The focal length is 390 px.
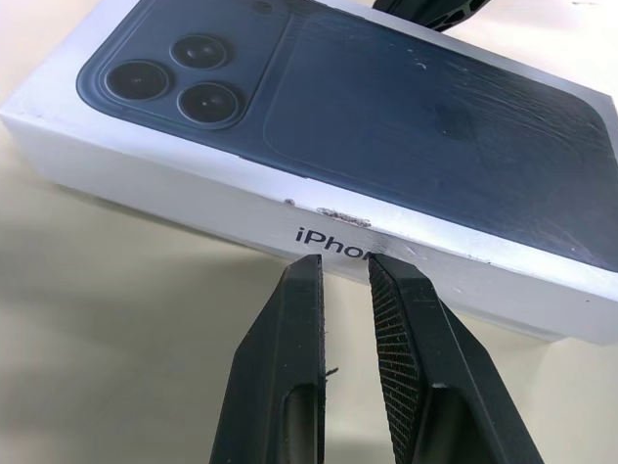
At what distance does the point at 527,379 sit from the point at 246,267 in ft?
0.32

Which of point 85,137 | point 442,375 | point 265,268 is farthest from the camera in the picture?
point 265,268

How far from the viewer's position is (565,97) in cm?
14.0

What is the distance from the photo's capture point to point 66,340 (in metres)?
0.10

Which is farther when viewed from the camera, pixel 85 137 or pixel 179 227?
pixel 179 227

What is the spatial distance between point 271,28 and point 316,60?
18 millimetres

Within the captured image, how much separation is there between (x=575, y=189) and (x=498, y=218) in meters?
0.04

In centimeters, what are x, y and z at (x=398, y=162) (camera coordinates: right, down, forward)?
(2.4, -1.9, 10.4)

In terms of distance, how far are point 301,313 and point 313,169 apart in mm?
41

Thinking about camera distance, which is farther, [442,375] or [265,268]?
[265,268]

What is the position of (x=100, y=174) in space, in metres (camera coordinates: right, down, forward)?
(-0.056, -0.015, 0.102)

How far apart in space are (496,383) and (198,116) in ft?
0.29

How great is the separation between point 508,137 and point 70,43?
0.430 ft

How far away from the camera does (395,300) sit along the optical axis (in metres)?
0.07

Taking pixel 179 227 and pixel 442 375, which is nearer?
pixel 442 375

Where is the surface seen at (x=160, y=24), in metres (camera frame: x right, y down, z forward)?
(-0.043, -0.061, 0.112)

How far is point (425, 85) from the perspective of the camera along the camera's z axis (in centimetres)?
12.4

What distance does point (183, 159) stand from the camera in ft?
0.30

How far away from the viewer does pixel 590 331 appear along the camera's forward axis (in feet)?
0.37

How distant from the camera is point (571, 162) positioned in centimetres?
12.2

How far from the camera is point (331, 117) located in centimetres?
10.6

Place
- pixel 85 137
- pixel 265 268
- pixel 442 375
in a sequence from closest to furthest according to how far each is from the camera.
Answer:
pixel 442 375
pixel 85 137
pixel 265 268

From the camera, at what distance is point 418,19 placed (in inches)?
5.81
